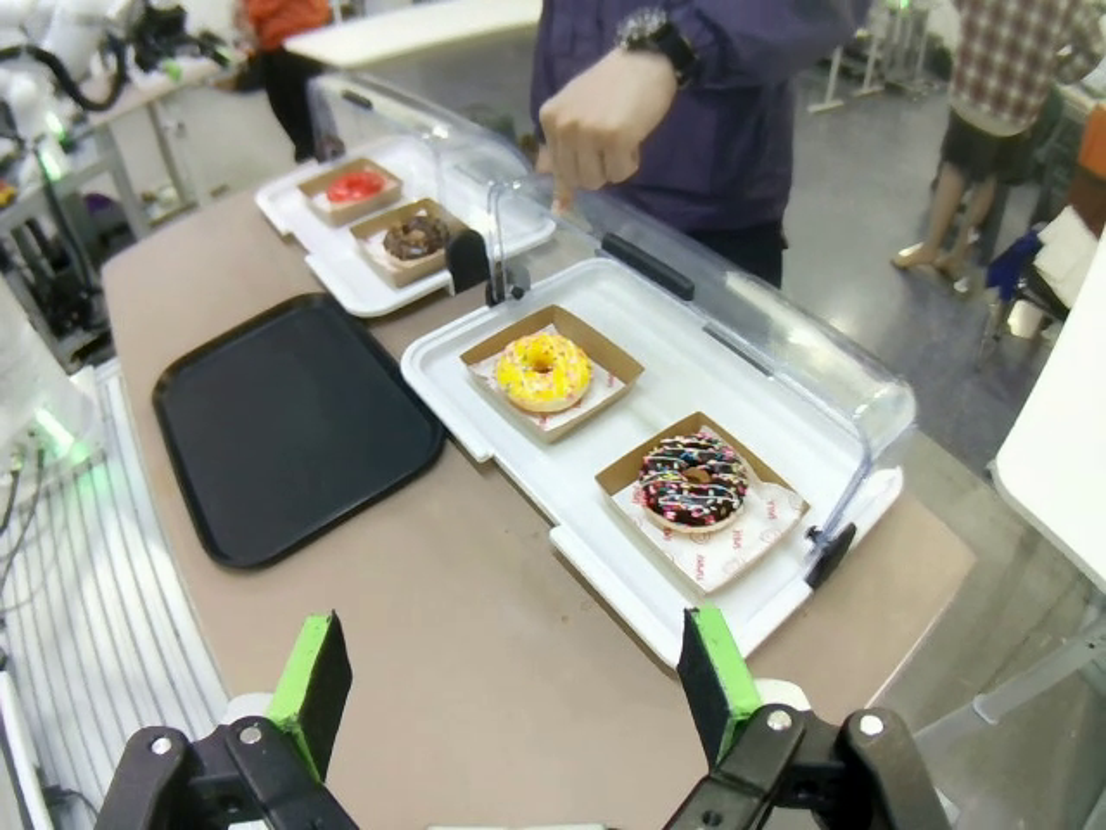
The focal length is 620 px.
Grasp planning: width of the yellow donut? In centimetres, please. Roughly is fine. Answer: 9 centimetres
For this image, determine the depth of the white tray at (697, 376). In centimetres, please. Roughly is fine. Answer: 64 centimetres
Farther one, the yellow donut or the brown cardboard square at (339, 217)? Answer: The brown cardboard square
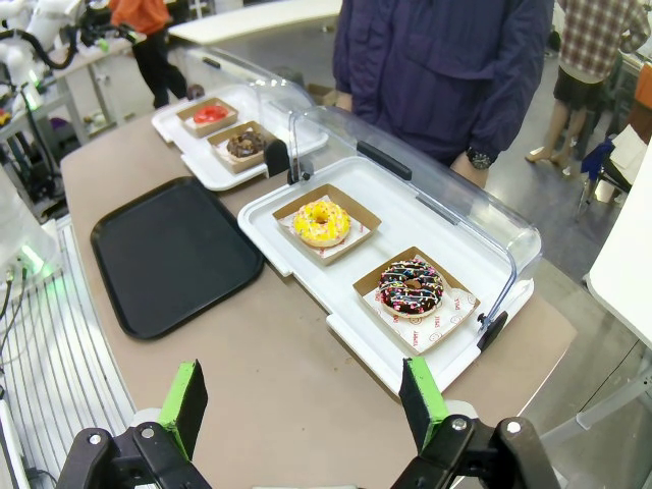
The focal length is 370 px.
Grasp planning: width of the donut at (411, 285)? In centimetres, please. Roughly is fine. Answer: 9 centimetres
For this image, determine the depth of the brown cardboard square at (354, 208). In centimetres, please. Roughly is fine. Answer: 65 centimetres
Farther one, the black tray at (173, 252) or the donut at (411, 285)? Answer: The black tray
